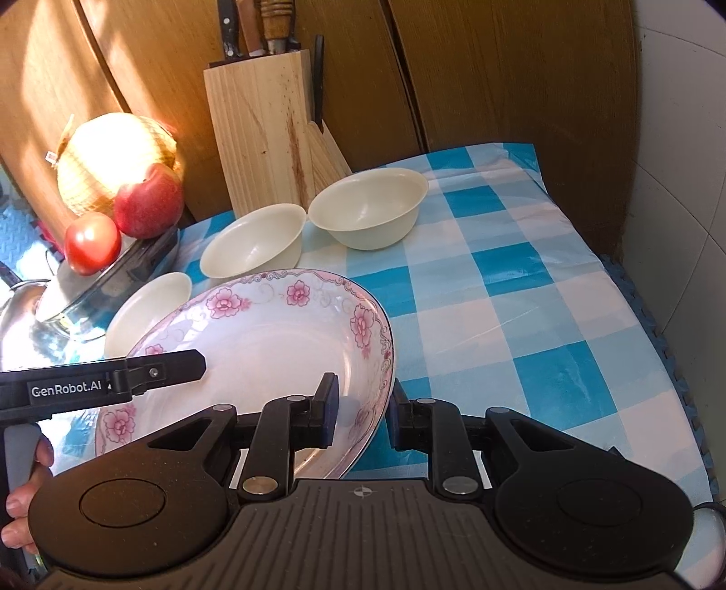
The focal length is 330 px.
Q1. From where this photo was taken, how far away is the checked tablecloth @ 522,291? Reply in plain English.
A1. It's roughly 23.7 cm from the lens.

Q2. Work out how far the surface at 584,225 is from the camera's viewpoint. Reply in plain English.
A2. 50.3 cm, roughly.

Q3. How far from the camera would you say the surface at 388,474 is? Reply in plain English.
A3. Roughly 17.3 cm.

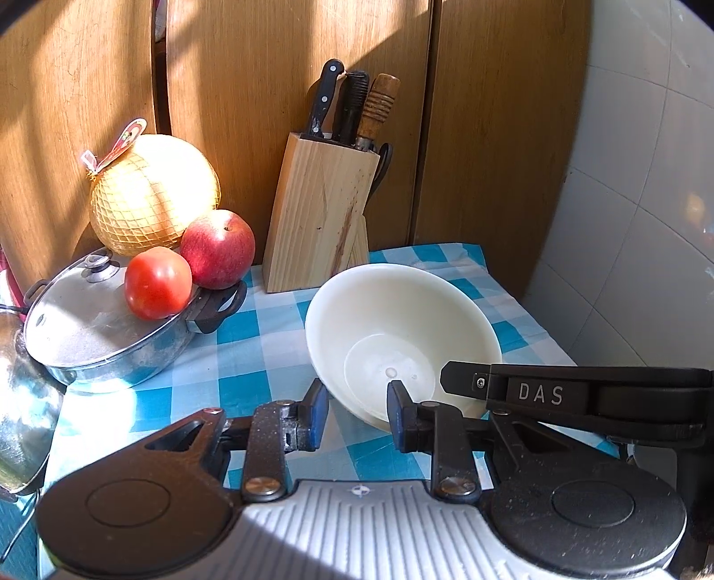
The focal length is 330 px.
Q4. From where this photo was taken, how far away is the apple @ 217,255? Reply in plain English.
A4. It's roughly 30.4 cm from the lens.

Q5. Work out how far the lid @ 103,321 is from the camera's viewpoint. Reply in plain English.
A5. 26.1 cm, roughly.

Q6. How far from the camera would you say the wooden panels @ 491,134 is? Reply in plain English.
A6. Roughly 48.9 cm.

